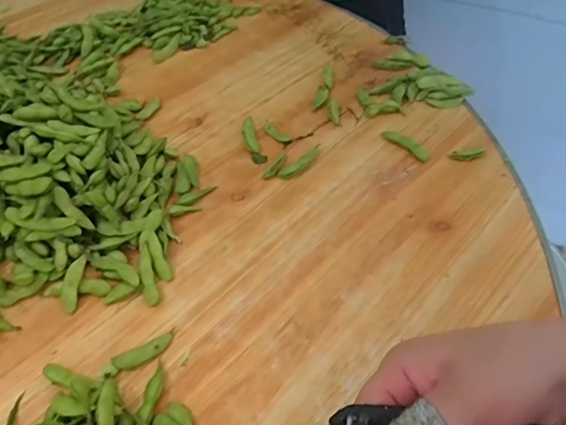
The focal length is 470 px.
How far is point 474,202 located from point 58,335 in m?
0.352

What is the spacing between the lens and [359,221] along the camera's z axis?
1.315 feet

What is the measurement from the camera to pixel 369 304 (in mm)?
348

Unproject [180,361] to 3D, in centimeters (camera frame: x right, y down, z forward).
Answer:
(-7.0, 10.2, 32.3)

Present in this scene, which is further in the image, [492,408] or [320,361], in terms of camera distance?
[320,361]

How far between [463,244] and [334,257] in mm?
105

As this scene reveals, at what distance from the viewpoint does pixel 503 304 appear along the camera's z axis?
1.123 feet

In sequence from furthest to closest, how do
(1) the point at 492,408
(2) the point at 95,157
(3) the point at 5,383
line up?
(2) the point at 95,157 → (3) the point at 5,383 → (1) the point at 492,408

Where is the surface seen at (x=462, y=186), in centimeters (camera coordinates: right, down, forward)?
(16.2, -2.3, 42.4)

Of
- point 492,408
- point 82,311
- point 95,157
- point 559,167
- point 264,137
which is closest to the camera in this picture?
point 492,408

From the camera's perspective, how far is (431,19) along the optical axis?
1188 millimetres

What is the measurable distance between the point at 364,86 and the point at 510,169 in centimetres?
19.1

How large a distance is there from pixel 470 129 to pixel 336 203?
0.175 metres

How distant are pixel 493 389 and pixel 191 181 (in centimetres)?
30.5

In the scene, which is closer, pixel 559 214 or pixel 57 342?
pixel 57 342

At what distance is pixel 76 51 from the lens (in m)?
0.602

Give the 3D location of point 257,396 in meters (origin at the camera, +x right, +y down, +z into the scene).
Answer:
(-0.016, 0.120, 0.306)

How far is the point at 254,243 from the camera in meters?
0.388

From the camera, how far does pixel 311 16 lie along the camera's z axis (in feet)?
2.206

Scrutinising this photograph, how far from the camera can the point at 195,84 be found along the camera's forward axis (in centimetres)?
55.8

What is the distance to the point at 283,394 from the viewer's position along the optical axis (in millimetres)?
306

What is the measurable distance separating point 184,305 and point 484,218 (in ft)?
0.842

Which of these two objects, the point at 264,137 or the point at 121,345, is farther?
the point at 264,137
